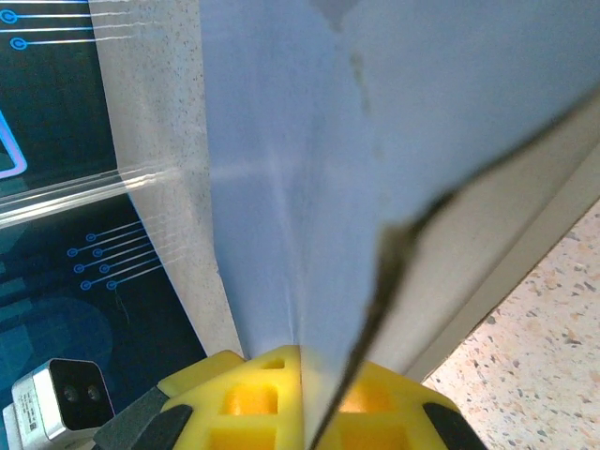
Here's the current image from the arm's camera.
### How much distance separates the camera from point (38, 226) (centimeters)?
~69.8 cm

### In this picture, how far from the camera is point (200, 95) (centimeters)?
~26.3 cm

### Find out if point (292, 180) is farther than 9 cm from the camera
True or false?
True

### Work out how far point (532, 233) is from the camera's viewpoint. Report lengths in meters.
~0.100 m

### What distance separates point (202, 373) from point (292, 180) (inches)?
~3.9 in

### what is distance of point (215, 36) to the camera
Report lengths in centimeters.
~21.0 cm

